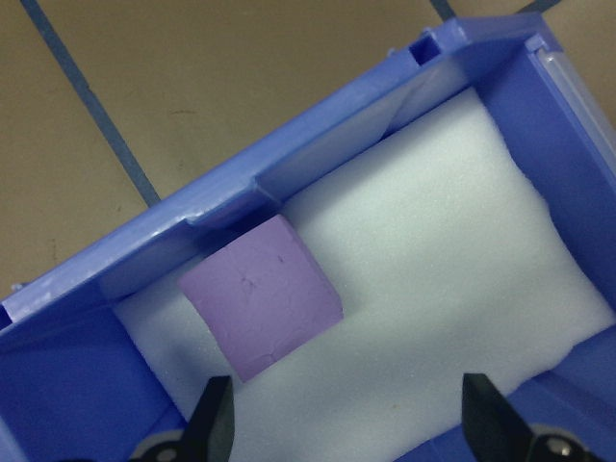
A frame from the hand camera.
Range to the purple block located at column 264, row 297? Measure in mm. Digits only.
209
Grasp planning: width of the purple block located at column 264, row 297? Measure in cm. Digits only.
5.9
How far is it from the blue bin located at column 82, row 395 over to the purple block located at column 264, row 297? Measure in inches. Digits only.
4.0
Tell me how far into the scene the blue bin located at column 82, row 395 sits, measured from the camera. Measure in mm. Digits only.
214
